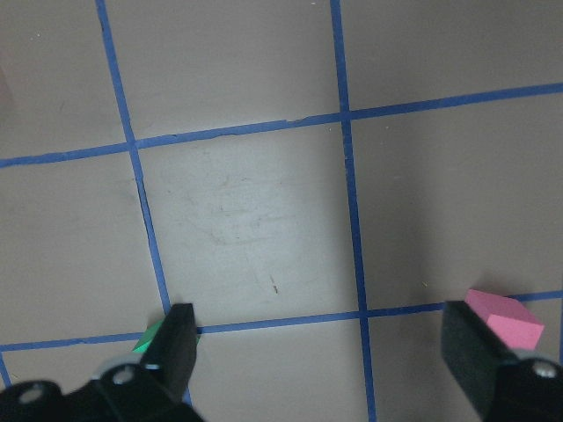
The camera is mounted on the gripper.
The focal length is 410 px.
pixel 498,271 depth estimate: 18.8in
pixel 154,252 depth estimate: 19.3in
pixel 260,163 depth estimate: 18.0in
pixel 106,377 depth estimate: 3.8in
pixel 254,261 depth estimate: 19.2in
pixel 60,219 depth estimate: 19.0in
